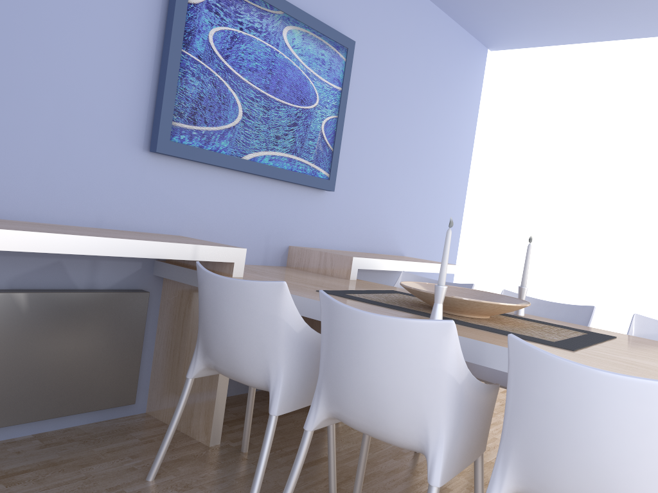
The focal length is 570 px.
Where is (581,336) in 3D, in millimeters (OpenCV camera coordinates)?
(894, 317, 2015)

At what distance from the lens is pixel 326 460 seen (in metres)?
2.41

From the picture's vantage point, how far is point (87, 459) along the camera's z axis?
6.93ft

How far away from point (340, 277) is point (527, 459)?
1816 mm

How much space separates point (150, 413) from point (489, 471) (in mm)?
1559

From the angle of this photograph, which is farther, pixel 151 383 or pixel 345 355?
pixel 151 383

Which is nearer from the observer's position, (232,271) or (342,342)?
(342,342)

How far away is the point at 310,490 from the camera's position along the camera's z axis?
211 cm

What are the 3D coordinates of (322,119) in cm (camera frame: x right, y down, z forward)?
(-4, -73, 325)

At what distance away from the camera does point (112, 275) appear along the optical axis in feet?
7.98

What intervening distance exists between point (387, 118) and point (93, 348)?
2.44 meters

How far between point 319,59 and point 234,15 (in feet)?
2.08

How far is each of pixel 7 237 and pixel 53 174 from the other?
60cm

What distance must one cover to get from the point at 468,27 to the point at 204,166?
9.22 feet

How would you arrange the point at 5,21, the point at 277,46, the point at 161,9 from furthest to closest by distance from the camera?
the point at 277,46
the point at 161,9
the point at 5,21

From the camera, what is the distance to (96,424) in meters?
2.44

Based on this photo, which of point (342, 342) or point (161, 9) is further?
point (161, 9)

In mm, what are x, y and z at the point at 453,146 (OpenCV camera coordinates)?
(1019, -819, 4669)

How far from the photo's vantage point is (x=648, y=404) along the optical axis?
43.3 inches

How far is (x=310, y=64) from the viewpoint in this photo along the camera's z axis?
3.11 meters

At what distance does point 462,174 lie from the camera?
4859 mm

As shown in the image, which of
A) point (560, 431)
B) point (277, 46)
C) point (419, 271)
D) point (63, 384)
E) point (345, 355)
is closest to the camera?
point (560, 431)

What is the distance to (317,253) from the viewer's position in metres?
3.14
